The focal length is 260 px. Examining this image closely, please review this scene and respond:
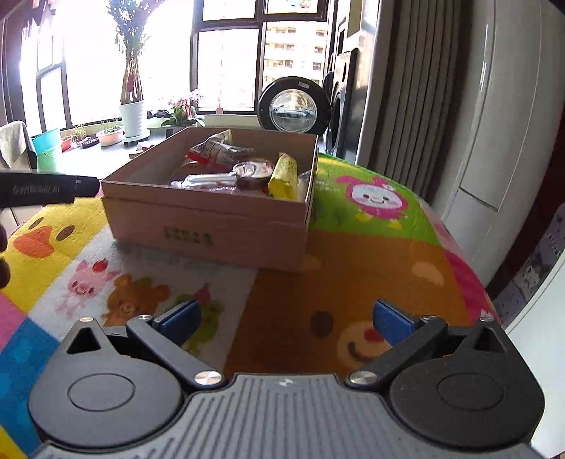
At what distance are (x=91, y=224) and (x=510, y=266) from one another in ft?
3.88

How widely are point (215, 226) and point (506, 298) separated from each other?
1.05m

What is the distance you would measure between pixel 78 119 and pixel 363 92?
3.68 m

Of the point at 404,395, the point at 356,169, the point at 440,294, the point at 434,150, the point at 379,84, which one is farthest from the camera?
the point at 434,150

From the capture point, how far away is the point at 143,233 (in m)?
0.22

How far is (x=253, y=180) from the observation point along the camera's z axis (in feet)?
0.86

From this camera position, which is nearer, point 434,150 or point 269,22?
point 434,150

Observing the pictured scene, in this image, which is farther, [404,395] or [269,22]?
[269,22]

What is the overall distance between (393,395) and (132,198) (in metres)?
0.24

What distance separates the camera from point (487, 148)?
1.746ft

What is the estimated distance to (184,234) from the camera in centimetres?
21.8

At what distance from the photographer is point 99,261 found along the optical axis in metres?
0.21

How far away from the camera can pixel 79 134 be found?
2.37 meters

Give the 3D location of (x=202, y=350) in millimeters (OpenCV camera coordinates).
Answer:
(-58, 76, 164)

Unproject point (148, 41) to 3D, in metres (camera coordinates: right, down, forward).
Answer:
(-1.405, -2.007, 1.828)

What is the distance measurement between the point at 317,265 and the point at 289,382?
0.19m

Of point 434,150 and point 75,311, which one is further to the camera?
point 434,150

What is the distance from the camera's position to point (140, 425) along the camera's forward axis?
0.04 metres

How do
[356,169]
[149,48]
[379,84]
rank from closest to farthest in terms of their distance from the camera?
1. [356,169]
2. [379,84]
3. [149,48]

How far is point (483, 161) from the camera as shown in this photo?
55.6 centimetres

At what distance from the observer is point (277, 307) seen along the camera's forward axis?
0.656 ft

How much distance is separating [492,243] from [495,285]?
28.3 centimetres

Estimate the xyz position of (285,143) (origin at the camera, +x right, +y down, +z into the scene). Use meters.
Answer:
(-0.001, -0.133, 0.349)
